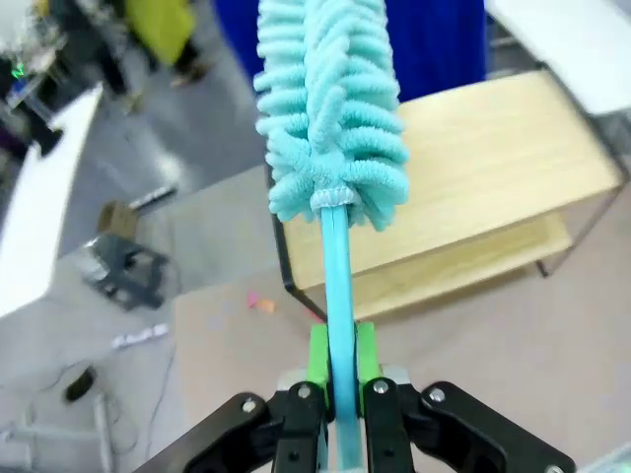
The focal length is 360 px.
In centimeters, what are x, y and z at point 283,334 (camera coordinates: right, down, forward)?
(-6.9, 18.5, 70.2)

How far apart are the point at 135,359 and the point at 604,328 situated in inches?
82.52

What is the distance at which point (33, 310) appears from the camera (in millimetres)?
2215

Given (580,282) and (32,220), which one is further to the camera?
(32,220)

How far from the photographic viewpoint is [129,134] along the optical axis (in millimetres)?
2737

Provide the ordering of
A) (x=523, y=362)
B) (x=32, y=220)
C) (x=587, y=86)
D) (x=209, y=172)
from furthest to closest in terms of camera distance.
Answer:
(x=209, y=172) → (x=32, y=220) → (x=587, y=86) → (x=523, y=362)

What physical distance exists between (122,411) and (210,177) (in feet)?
5.049

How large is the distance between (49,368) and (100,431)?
736 millimetres

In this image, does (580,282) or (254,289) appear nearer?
(580,282)

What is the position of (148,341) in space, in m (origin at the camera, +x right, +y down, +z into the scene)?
(-0.952, 0.557, 1.809)

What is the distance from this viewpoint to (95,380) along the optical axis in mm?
1798

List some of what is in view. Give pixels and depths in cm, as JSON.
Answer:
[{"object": "turquoise fluffy duster", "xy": [330, 107], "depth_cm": 11.5}, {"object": "shelf", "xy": [492, 168], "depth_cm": 35.1}]

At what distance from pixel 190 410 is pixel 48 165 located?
1.452 meters

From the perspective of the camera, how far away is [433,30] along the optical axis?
608 millimetres

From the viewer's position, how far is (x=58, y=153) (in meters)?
1.382

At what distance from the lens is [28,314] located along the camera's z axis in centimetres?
222.2

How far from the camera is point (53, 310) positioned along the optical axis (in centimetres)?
213.2

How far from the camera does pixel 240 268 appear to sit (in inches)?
74.34
